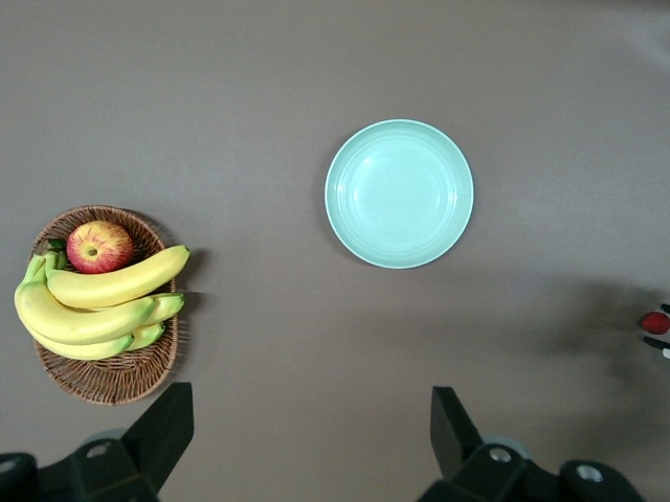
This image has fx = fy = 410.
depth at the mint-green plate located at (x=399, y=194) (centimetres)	56.2
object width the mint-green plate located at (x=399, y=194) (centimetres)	20.0
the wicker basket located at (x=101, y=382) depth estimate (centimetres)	57.7
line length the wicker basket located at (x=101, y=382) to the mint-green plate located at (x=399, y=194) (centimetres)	50.2
